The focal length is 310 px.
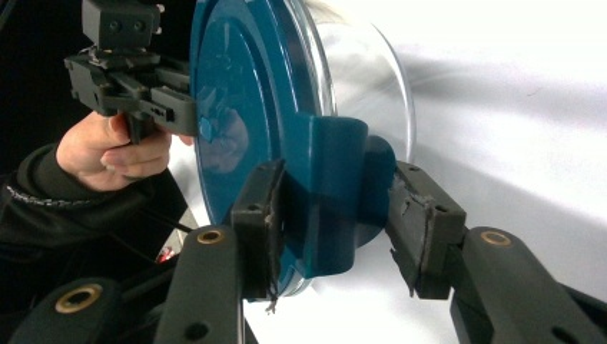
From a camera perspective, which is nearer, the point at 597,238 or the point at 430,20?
the point at 597,238

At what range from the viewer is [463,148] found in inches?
6.13

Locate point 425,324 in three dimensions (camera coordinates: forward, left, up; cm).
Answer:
(13.6, -5.4, -6.7)

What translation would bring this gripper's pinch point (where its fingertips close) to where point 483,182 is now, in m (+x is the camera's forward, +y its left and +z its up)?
(0.030, -0.074, 0.001)

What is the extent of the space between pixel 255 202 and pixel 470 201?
114 millimetres

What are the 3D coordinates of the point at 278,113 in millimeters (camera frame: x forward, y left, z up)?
(94, 7, 17)

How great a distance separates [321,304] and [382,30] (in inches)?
7.81

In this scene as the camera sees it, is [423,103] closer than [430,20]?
Yes

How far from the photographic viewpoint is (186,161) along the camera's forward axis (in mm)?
413

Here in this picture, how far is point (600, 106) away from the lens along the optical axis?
0.123 m

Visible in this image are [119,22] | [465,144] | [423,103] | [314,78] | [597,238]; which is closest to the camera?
[314,78]

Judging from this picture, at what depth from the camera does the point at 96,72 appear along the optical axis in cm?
21.3

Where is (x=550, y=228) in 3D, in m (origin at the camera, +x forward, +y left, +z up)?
(0.119, -0.095, -0.022)

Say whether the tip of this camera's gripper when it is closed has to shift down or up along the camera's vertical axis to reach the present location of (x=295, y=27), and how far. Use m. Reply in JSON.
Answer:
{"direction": "up", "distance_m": 0.047}

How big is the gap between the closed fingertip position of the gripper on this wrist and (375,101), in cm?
12.1

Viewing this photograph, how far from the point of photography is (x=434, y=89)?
18.1cm

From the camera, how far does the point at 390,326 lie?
0.479 ft

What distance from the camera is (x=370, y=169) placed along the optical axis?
95mm

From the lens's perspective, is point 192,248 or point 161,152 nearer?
point 192,248

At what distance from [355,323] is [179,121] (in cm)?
15.7

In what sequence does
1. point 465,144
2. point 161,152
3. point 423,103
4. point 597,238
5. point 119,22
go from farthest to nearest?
1. point 161,152
2. point 119,22
3. point 423,103
4. point 465,144
5. point 597,238

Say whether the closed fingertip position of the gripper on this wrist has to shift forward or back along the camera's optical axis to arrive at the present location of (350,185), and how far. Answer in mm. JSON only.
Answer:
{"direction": "back", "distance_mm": 26}

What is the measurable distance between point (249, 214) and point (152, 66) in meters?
0.236

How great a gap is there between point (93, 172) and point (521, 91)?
0.350 m

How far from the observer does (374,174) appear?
95 mm

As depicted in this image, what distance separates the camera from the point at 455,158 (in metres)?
0.156

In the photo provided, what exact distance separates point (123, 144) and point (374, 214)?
0.742ft
